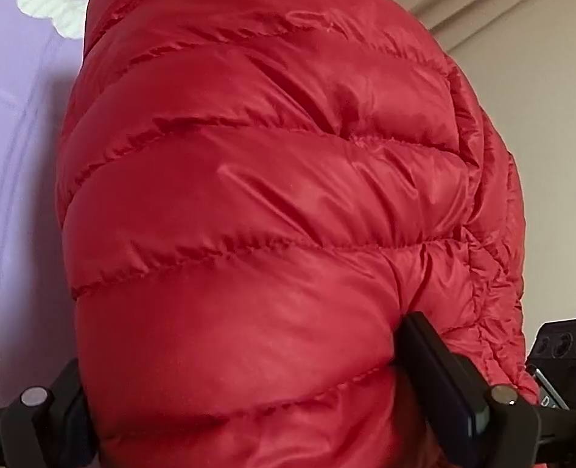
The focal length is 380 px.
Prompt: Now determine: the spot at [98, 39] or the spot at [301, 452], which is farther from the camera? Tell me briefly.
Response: The spot at [98, 39], by depth.

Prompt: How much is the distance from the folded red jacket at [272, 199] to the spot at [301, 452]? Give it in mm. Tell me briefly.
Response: Best guess: 58 millimeters.

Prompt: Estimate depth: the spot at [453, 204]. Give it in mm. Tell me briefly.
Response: The depth is 115 millimeters.

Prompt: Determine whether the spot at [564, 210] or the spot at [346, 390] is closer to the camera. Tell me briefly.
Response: The spot at [346, 390] is nearer.

